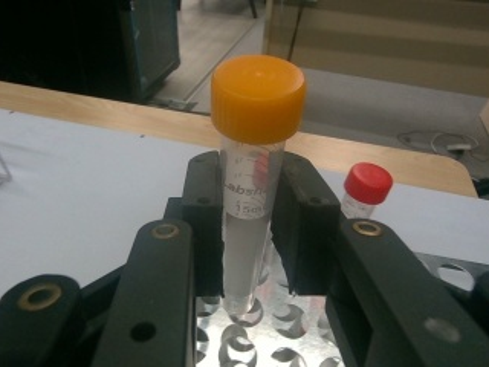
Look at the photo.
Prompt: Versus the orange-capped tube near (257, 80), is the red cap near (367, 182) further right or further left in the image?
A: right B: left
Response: A

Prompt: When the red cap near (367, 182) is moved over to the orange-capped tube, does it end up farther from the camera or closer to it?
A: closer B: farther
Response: A

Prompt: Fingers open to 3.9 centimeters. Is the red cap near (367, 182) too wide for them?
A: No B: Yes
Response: A

